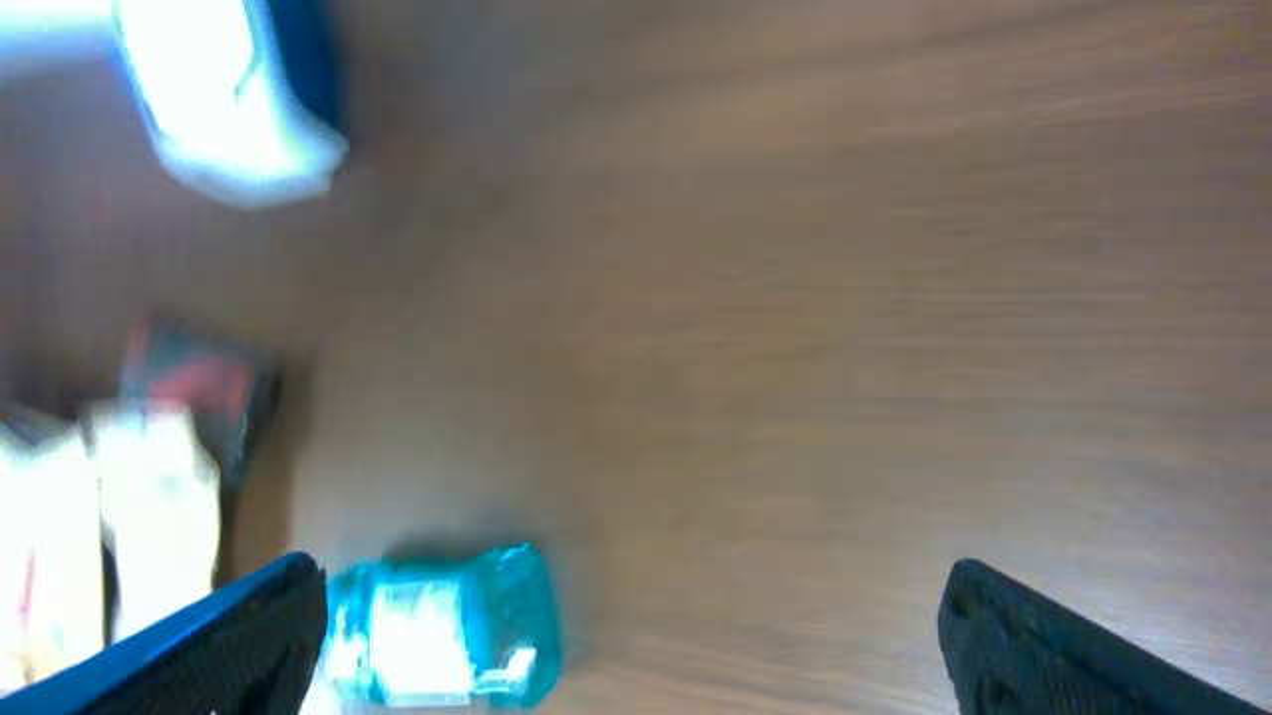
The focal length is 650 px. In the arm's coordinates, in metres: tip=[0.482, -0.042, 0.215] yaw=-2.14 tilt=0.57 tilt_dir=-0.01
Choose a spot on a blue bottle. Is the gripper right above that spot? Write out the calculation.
Blue bottle: pixel (444, 626)
Where the gripper would land: (784, 448)
Offset right in the picture ≈ -0.163 m
Offset up in the picture ≈ -0.091 m
Picture right, in the arm's axes = (cos(yaw), sin(yaw)) = (cos(-2.14), sin(-2.14)) = (-0.539, -0.842)
Picture up, in the arm's axes = (-sin(yaw), cos(yaw)) = (0.842, -0.539)
Move = offset right * picture right + offset up * picture up = -0.163 * (-0.539, -0.842) + (-0.091) * (0.842, -0.539) = (0.011, 0.186) m
Goal = tip + move = (0.482, -0.042) + (0.011, 0.186) = (0.493, 0.144) m
Distance to move = sqrt(0.011^2 + 0.186^2) = 0.186 m
Lined up (within 0.02 m)? 0.186 >= 0.02, so no
